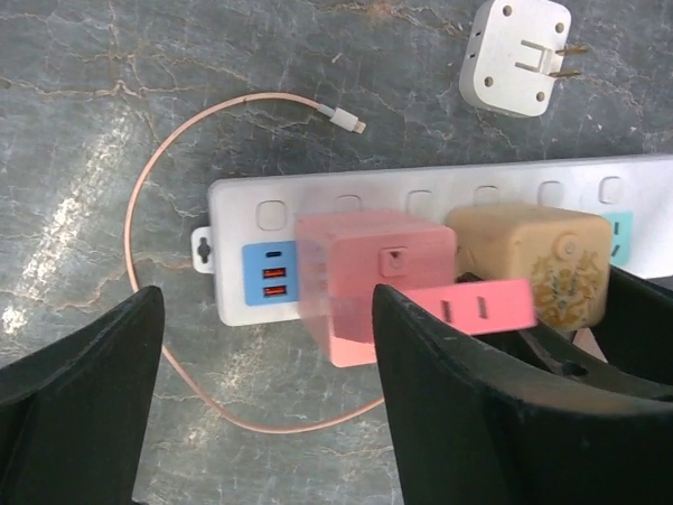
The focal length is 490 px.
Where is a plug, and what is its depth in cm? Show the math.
Position in the image: (516, 50)
Edge pixels: (469, 41), (561, 65)
Apparent size = √((561 − 469)² + (65 − 41)²) = 95 px
Physical size ≈ 5.8 cm
Distance from the camera = focal length × physical size ÷ apparent size = 490 × 5.8 ÷ 95 = 29.9 cm
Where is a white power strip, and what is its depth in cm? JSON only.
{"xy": [632, 188], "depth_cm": 29.2}
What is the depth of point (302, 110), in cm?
27.7
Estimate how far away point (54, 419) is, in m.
0.073
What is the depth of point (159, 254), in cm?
27.7
